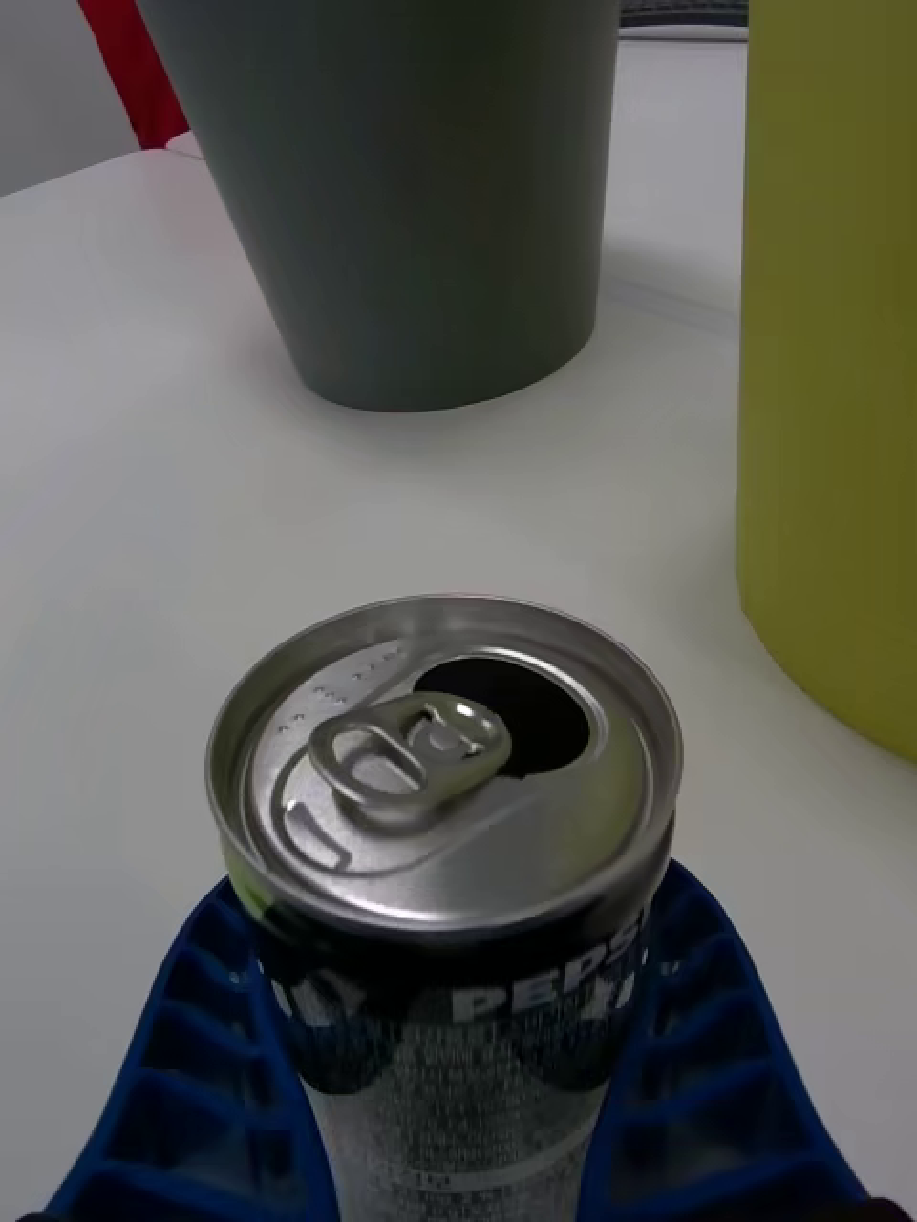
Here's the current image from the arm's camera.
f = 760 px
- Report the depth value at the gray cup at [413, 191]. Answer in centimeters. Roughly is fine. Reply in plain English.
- The camera is 27 cm from the gray cup at [413, 191].
